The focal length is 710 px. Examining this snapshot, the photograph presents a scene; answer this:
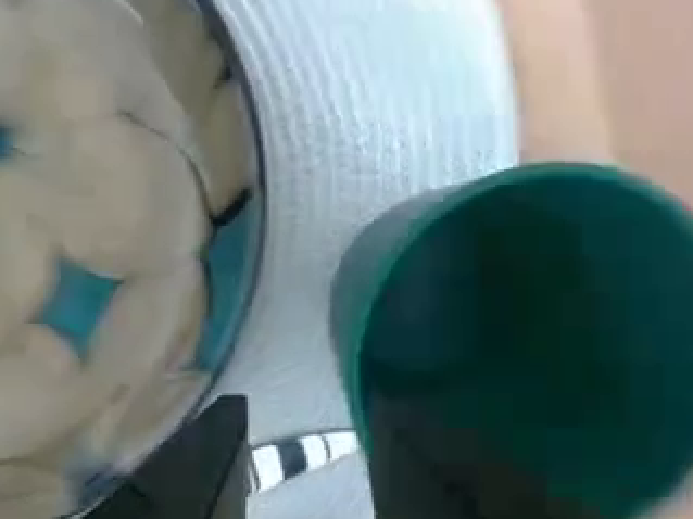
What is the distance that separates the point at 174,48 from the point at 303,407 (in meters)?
0.12

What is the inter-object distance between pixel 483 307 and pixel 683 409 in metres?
0.08

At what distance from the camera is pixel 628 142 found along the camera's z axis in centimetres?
24.1

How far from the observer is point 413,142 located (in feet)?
0.75

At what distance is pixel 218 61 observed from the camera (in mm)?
193

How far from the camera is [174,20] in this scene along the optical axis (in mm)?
192

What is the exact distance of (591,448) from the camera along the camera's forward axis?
0.543 feet

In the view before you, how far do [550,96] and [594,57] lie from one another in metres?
0.02

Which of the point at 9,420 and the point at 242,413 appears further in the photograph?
the point at 9,420

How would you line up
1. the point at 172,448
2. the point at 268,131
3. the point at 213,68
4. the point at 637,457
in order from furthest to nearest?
the point at 268,131 → the point at 213,68 → the point at 637,457 → the point at 172,448

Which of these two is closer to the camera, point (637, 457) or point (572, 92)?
point (637, 457)

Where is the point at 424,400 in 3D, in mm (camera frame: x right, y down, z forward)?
(24, 45, 227)

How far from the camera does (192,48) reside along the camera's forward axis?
7.60 inches

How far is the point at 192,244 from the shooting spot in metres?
0.20

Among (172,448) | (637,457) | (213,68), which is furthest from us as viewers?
(213,68)

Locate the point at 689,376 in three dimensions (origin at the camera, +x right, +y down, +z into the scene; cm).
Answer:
(6.9, 2.4, 15.3)

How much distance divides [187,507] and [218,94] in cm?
14.9

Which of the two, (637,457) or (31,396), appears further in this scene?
(31,396)

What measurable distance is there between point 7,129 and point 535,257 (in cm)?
15.5

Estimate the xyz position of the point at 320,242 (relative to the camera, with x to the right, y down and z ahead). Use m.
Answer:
(-0.009, -0.005, 0.226)

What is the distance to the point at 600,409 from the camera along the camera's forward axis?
0.17 m

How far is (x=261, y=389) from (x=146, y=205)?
0.232ft

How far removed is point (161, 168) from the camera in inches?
7.95
